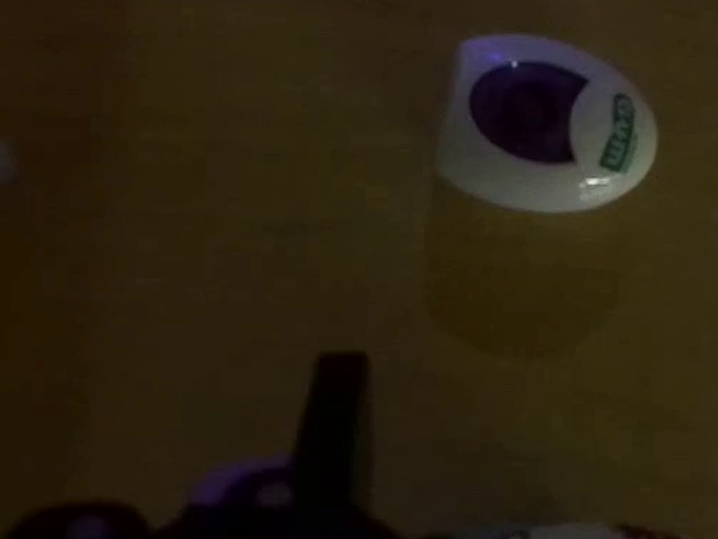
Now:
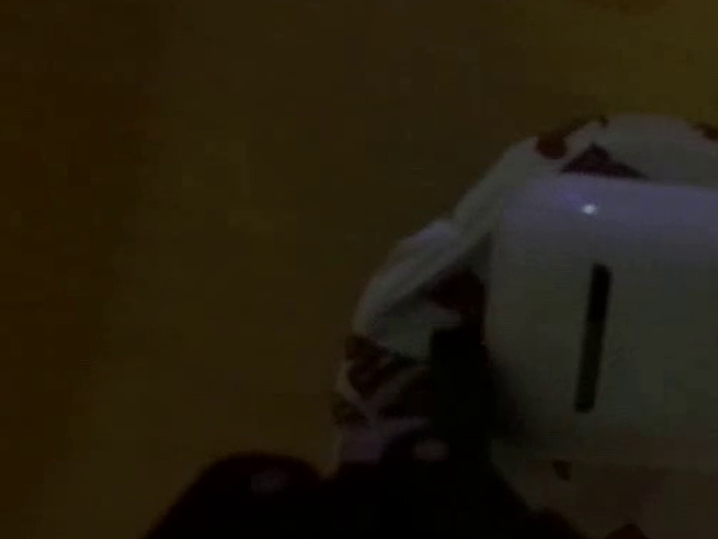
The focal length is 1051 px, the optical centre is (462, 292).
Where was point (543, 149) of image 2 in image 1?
out of view
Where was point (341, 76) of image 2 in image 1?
[264, 458]
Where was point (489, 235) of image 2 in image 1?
out of view
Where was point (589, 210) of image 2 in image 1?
out of view
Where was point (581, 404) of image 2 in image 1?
moved
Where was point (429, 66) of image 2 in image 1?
hidden
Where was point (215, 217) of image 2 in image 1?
out of view
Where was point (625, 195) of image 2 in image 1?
out of view
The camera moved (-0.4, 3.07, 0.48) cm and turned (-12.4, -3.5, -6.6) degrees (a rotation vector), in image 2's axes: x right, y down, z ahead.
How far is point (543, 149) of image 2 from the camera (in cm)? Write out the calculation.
Same point in image 1: out of view, so can't triangulate
Depth ≈ 16.7 cm
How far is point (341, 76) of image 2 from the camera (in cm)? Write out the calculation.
Same point in image 1: (264, 458)
Lens distortion: small
Without the rotation = (264, 458) rotated by (12.4, 3.5, 6.6) degrees = (327, 209)
Parallax in y = 209 - 76 = 133 px
Pixels from centre = 209 - 292 = -83 px
Depth = (focal length × move down - pixels from centre × move ahead) / parallax = (1051 × 3.07 - (-83) × 0.48) / 133 = (3226.57 - (-39.84)) / 133 = 3266.41 / 133 = 24.6 cm
